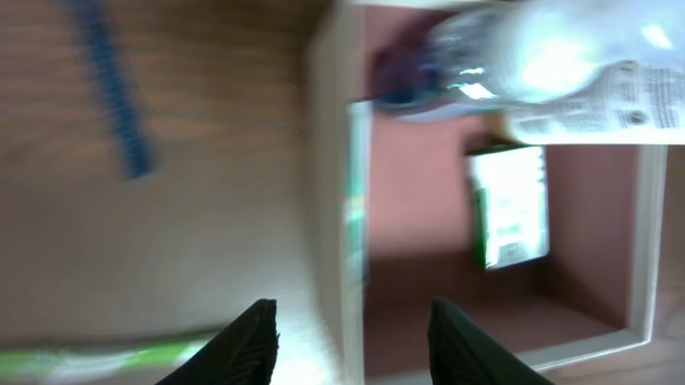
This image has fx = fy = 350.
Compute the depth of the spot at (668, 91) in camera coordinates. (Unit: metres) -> Around 0.151 m.
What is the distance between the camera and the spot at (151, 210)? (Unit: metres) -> Around 0.214 m.
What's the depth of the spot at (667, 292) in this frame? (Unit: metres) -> Around 0.345 m.
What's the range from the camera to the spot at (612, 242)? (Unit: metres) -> Around 0.230 m.
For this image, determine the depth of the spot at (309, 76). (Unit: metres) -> Around 0.232 m.
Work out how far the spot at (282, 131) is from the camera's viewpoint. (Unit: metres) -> Around 0.231 m.
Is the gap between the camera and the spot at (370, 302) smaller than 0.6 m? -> Yes.
